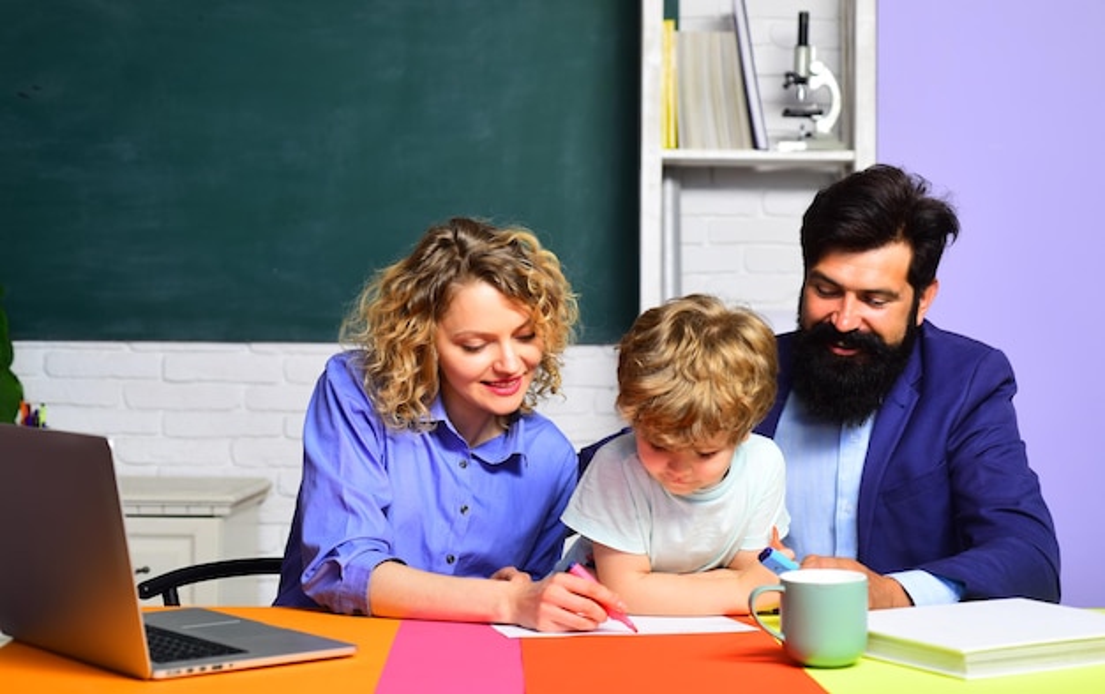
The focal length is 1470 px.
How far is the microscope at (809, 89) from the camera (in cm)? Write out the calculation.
Endpoints: (808, 11), (799, 150)
Physical size: about 34.1 cm
Size in the image = sqrt((808 - 799)^2 + (150 - 11)^2) = 139 px
Depth = focal length * physical size / size in the image = 1470 * 34.1 / 139 = 360.6 cm
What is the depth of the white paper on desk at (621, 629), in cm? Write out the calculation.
Endpoints: (493, 629), (747, 623)
Physical size: about 30.7 cm
Size in the image = sqrt((747 - 493)^2 + (629 - 623)^2) = 254 px
Depth = focal length * physical size / size in the image = 1470 * 30.7 / 254 = 177.7 cm
